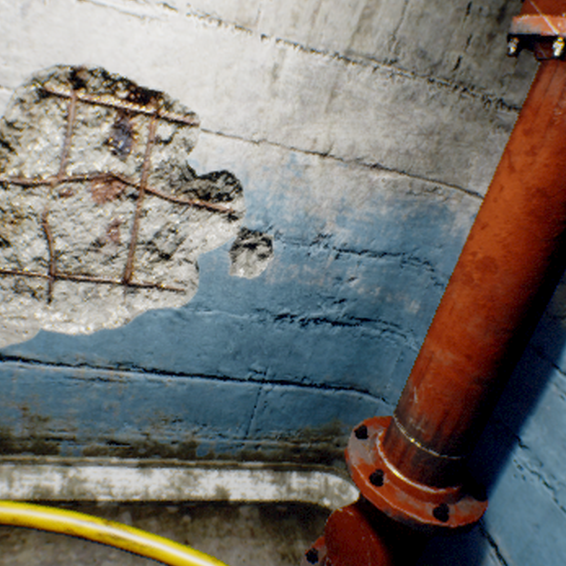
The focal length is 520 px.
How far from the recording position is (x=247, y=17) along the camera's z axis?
159 centimetres

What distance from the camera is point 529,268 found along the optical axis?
4.64 feet

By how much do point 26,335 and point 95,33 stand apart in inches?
42.4

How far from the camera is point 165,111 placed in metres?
1.66

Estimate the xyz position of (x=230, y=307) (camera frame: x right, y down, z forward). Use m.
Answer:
(-0.21, 0.09, 2.05)

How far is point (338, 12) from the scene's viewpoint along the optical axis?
1.65 metres

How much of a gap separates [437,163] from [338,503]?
1.61m

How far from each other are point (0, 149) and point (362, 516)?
1705 millimetres

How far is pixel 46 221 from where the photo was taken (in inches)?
67.9

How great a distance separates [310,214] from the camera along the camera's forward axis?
1952 millimetres

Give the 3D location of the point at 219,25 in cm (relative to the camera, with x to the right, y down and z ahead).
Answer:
(-20, -80, 158)

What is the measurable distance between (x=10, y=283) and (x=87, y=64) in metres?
0.79

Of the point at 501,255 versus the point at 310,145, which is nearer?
the point at 501,255

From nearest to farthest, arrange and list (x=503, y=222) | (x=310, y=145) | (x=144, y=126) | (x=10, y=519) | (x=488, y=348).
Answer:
(x=503, y=222), (x=488, y=348), (x=144, y=126), (x=310, y=145), (x=10, y=519)

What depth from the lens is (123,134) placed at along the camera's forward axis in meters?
1.66

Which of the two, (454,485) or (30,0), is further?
(454,485)

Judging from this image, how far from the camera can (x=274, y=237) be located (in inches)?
77.1

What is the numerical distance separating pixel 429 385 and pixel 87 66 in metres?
1.43

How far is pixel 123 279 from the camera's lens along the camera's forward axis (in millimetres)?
1888

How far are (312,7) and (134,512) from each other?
6.79ft

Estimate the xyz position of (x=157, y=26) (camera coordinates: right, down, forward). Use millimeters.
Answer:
(-383, -781, 1541)

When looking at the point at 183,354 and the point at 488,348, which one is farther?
the point at 183,354

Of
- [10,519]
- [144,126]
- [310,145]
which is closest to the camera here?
[144,126]
